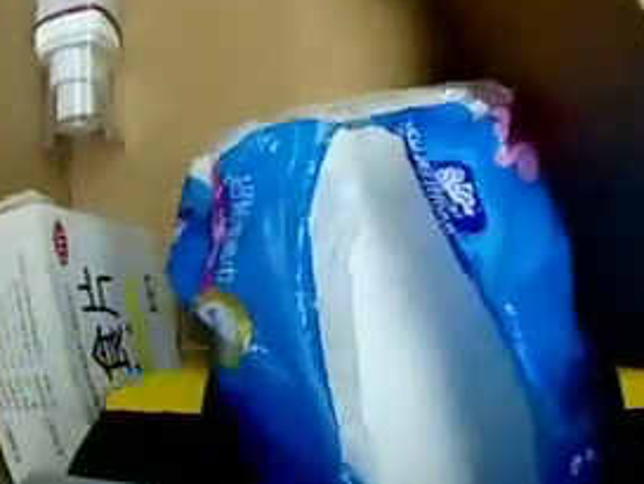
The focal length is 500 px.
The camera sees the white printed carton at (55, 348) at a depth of 9.0 centimeters.
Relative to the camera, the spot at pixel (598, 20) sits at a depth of 8.0 centimeters.
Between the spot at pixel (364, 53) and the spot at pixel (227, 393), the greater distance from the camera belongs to the spot at pixel (364, 53).
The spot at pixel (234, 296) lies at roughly 9.5 centimeters from the camera.
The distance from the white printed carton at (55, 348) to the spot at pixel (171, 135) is 8.8 centimeters.
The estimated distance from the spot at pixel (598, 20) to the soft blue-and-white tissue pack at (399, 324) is 7.2 centimeters.
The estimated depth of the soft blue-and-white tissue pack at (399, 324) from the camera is 9.2 centimeters.
